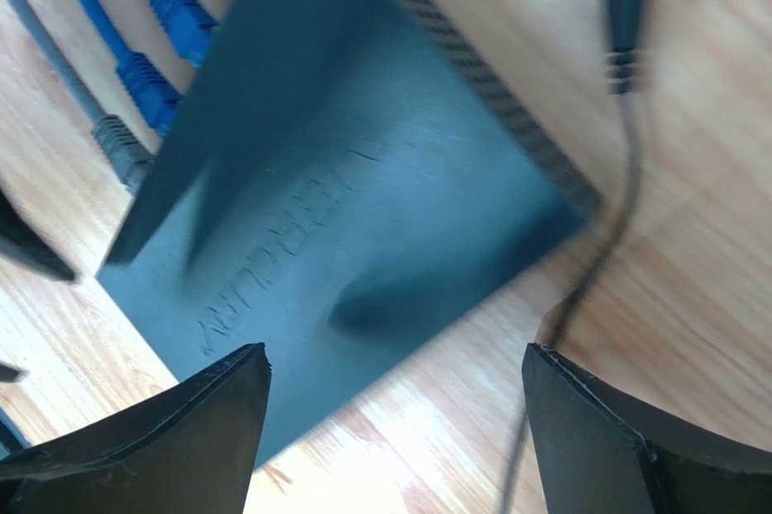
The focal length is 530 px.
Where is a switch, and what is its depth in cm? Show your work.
Position in the image: (334, 210)
Opposite edges: (194, 78), (426, 343)
Span in the image = √((426 − 194)² + (343 − 78)²) = 352 px
True span ≈ 9.8 cm
Distance from the camera = focal length × true span / span in the image = 530 × 9.8 / 352 = 14.8 cm
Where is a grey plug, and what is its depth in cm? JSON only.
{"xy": [117, 142], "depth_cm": 18.5}
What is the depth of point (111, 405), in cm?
29.2
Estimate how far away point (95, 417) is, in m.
0.307
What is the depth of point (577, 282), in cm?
14.2
